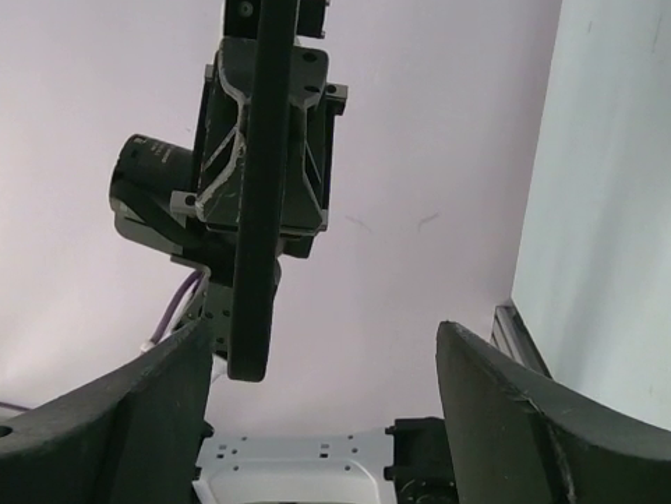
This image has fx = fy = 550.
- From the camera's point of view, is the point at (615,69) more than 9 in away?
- Yep.
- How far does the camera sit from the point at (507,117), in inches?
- 27.3 in.
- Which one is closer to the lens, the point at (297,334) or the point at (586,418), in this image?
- The point at (586,418).
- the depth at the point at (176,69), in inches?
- 27.8 in.
